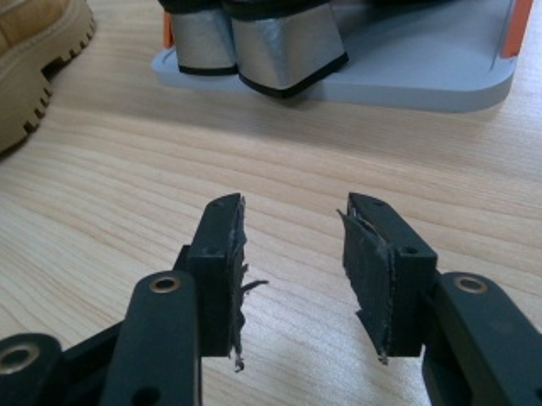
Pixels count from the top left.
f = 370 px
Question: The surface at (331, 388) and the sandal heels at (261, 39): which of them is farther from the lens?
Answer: The sandal heels at (261, 39).

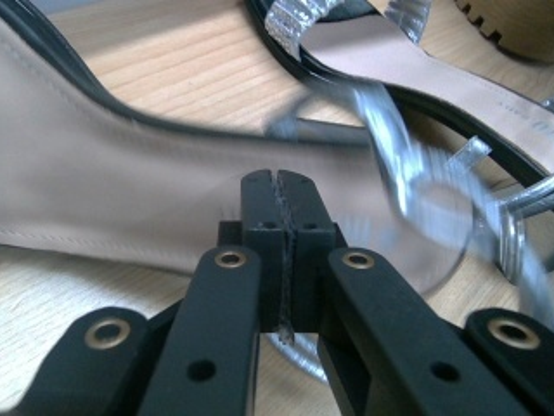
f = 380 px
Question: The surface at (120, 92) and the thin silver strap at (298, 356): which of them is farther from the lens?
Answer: The surface at (120, 92).

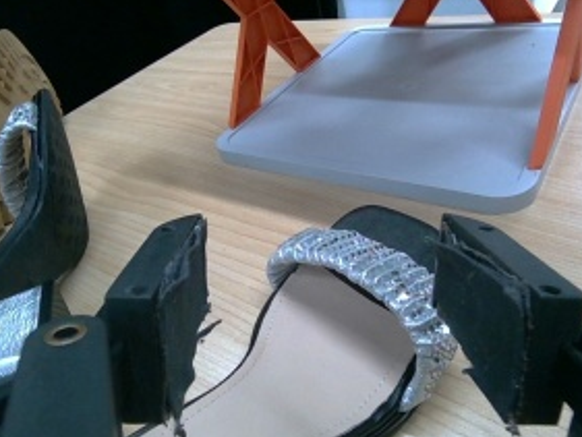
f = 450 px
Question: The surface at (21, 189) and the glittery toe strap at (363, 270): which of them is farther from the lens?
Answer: The surface at (21, 189).

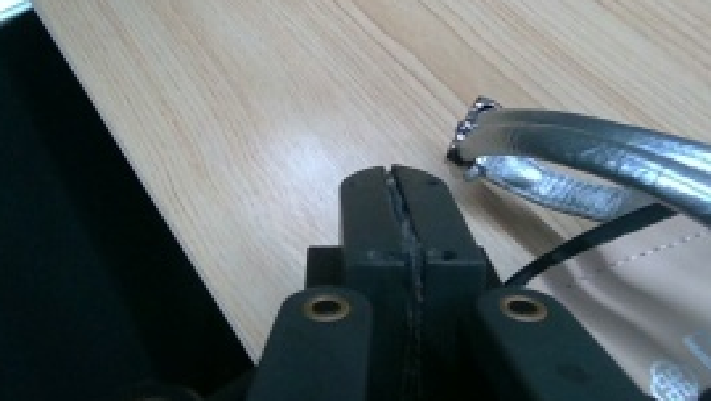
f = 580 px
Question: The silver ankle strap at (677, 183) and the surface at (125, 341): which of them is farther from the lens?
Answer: The surface at (125, 341).

